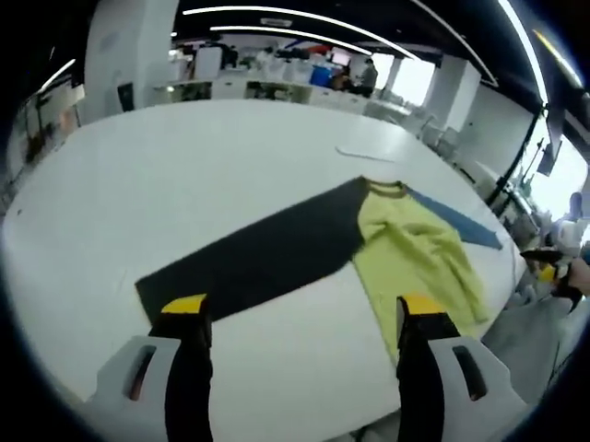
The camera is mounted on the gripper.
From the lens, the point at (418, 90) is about 375.7 centimeters away.
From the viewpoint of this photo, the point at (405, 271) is 27.0 centimeters away.
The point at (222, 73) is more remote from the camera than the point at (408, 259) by 167.5 centimeters.
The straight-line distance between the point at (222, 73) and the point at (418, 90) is 477.7 centimeters.
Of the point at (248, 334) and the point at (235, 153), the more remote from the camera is the point at (235, 153).
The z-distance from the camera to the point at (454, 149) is 255.6 centimeters.
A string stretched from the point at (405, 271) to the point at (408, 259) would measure 2.7 centimeters.
